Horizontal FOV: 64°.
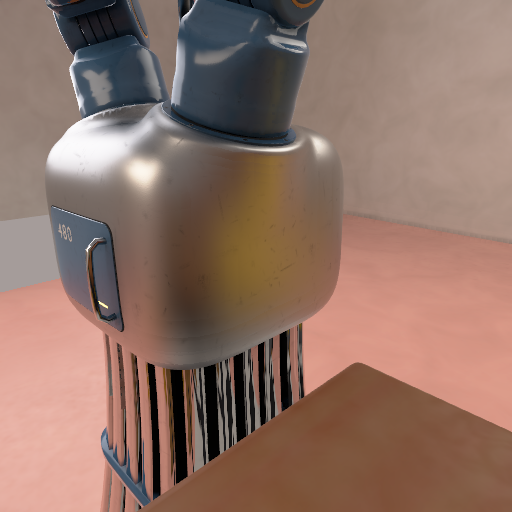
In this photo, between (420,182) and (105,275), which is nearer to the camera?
(105,275)

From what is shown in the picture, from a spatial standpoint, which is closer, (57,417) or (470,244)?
(57,417)

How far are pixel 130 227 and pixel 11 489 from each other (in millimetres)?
1201

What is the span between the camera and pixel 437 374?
1732 mm

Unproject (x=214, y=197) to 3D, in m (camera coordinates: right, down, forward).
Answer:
(-0.041, -0.058, 0.407)

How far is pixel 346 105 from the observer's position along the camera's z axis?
4513 millimetres

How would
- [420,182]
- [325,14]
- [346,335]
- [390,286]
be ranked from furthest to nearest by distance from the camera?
1. [325,14]
2. [420,182]
3. [390,286]
4. [346,335]

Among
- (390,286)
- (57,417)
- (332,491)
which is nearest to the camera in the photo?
(332,491)

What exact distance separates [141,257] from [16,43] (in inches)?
195.74

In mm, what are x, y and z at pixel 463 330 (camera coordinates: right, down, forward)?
(1070, 384, 2103)

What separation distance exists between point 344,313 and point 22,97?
414.6 centimetres

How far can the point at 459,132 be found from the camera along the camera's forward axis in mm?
3741

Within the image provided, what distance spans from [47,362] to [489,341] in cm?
208.0

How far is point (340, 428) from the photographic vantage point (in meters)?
0.296

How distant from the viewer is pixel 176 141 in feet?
1.302

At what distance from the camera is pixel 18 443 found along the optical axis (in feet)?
4.447

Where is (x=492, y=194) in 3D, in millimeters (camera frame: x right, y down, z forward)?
(2118, -551, 3653)

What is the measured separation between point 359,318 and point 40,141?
161.87 inches

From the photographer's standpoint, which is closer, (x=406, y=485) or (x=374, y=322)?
(x=406, y=485)

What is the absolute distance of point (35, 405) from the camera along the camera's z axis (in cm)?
153.9

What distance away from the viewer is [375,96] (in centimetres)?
424.8

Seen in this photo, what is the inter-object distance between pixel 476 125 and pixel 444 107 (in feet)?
1.125

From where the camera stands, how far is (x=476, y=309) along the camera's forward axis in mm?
2342
